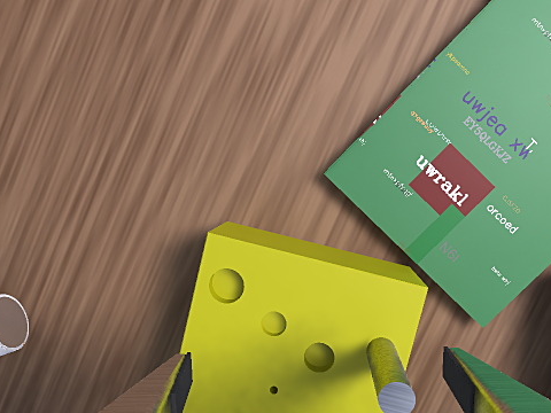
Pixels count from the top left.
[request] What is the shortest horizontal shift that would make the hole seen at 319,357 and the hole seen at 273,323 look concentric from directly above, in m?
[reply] Roughly 0.027 metres.
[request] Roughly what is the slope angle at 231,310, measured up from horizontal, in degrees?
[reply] Roughly 0°.
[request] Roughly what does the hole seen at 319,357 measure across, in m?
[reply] Roughly 0.015 metres.
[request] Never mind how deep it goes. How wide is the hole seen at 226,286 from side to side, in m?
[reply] Roughly 0.017 metres.
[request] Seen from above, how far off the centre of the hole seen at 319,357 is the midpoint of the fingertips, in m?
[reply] Roughly 0.026 metres.
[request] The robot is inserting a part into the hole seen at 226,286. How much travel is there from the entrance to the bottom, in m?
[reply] Roughly 0.007 metres.
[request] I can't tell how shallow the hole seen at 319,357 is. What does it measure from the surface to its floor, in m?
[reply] Roughly 0.007 metres.
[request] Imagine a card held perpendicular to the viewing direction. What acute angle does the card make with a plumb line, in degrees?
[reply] Roughly 83°.
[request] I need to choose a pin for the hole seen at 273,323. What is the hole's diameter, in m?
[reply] Roughly 0.012 metres.
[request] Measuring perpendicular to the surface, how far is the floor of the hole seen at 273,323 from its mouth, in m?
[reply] Roughly 0.004 metres.
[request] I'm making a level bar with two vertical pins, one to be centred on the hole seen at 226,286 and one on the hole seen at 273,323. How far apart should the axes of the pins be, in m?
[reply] Roughly 0.029 metres.
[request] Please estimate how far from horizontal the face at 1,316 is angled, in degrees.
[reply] Roughly 90°.
